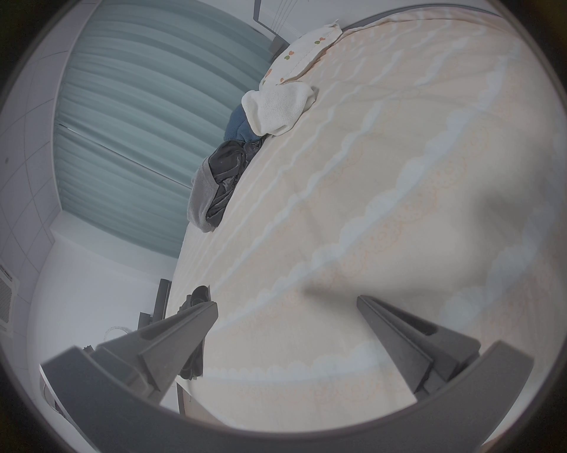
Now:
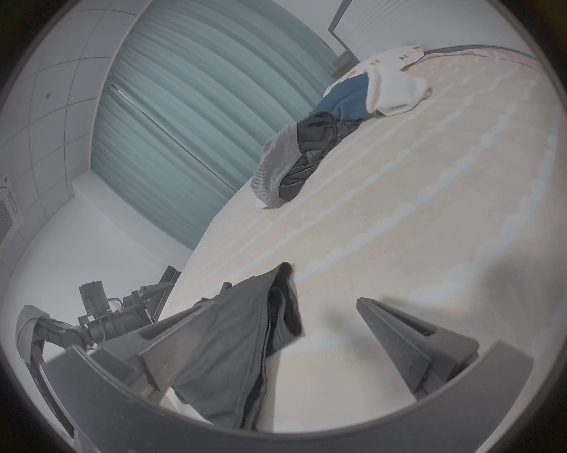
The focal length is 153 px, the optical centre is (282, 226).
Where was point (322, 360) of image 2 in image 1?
[215, 337]
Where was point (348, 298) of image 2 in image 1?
[222, 306]
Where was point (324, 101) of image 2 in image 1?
[228, 129]
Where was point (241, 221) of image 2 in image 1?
[198, 238]
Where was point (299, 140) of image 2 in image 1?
[213, 174]
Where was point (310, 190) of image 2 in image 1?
[225, 220]
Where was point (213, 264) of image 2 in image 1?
[186, 277]
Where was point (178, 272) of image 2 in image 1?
[170, 283]
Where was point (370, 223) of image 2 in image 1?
[234, 261]
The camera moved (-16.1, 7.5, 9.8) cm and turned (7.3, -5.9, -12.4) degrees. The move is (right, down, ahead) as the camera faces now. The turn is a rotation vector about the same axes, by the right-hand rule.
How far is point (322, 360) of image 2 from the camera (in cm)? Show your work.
Same point in image 1: (215, 337)
Lens distortion: too large to triangulate
Estimated depth ≈ 9.7 cm
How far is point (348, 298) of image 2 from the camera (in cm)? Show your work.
Same point in image 1: (222, 306)
Lens distortion: too large to triangulate
Estimated depth ≈ 11.9 cm
